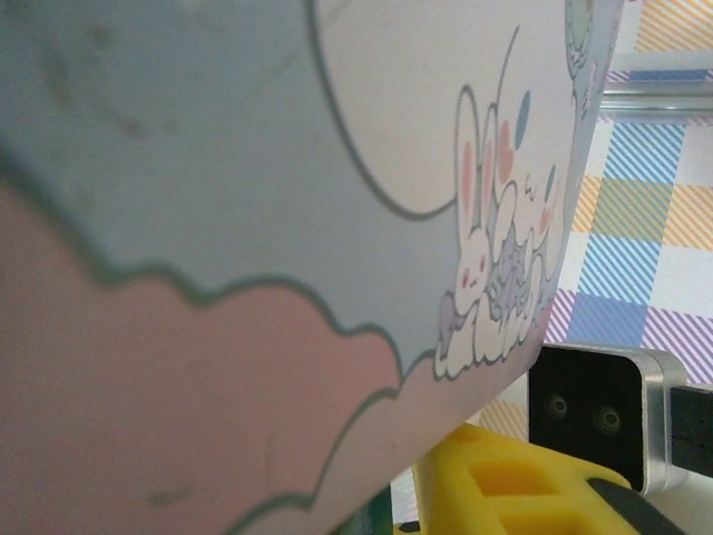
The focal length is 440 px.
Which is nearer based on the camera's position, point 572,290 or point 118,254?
point 118,254

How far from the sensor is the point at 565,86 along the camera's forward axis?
0.086 metres

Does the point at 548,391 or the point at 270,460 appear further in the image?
the point at 548,391

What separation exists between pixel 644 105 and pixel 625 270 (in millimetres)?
241

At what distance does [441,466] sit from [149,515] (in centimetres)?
4.5

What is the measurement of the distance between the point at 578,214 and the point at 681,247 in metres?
0.134

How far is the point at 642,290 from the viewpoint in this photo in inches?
23.04

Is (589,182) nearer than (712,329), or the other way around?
(712,329)

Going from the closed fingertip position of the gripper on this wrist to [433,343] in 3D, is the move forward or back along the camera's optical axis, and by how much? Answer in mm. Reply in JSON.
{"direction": "back", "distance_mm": 24}

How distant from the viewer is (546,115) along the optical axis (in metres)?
0.083

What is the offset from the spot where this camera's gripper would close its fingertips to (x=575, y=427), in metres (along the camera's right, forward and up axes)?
(0.072, 0.048, -0.016)

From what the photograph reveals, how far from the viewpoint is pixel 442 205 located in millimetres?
61

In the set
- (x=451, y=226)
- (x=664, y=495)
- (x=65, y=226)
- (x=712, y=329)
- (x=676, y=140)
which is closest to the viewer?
(x=65, y=226)

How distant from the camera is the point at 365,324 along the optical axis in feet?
0.180

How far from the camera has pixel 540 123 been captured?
0.266ft

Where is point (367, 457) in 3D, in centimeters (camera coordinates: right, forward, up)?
(0.2, 6.2, -2.7)

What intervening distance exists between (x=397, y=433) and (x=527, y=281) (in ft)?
0.157

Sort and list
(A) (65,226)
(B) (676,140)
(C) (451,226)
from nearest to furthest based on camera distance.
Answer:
(A) (65,226) < (C) (451,226) < (B) (676,140)

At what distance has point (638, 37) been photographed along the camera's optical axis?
21.47 inches

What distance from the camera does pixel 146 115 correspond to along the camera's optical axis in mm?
34

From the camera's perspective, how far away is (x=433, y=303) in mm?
66

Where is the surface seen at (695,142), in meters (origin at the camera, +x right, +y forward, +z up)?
(0.481, 0.602, 0.176)

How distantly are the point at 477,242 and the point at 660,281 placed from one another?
64.2 centimetres

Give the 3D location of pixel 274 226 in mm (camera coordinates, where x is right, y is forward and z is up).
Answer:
(-7, 43, 4)

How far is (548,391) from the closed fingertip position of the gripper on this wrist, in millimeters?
89

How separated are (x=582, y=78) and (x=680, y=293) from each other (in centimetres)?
61.3

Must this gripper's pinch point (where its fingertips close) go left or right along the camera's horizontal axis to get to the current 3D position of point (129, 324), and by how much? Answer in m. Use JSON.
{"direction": "left", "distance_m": 0.019}
